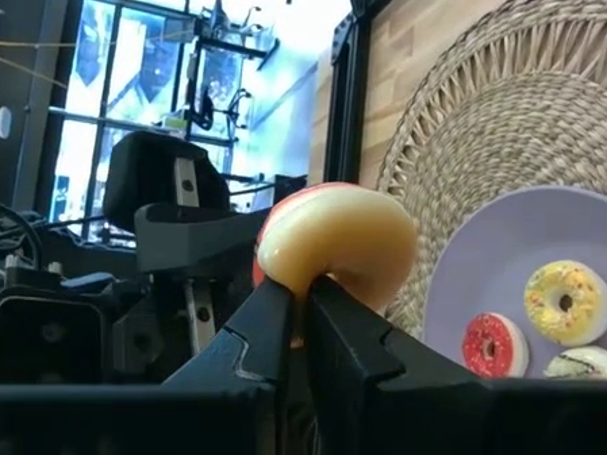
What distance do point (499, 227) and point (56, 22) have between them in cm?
461.2

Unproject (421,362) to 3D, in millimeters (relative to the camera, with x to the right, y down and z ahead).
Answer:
(17, 19, 65)

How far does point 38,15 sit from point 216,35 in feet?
5.372

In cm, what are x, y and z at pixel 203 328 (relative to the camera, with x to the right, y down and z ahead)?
(-4.0, 4.0, 17.2)

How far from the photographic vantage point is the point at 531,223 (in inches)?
12.09

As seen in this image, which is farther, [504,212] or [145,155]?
[504,212]

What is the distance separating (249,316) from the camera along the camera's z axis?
0.258ft

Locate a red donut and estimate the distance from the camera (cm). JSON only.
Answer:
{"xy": [490, 343], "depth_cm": 31.2}

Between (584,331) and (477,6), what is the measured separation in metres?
0.299

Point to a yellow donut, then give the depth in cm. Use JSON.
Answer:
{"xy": [561, 301], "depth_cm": 27.8}

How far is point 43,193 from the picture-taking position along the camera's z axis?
3632mm

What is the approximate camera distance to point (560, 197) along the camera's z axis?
277 millimetres

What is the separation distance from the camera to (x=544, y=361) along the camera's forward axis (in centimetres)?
29.6

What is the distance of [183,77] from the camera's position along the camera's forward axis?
408.0 centimetres

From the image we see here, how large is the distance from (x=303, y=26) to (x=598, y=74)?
341.0cm

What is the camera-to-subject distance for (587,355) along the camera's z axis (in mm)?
250

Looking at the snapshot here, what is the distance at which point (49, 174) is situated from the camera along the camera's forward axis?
143.82 inches

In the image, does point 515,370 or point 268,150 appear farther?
point 268,150

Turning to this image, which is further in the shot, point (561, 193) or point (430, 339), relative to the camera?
point (430, 339)
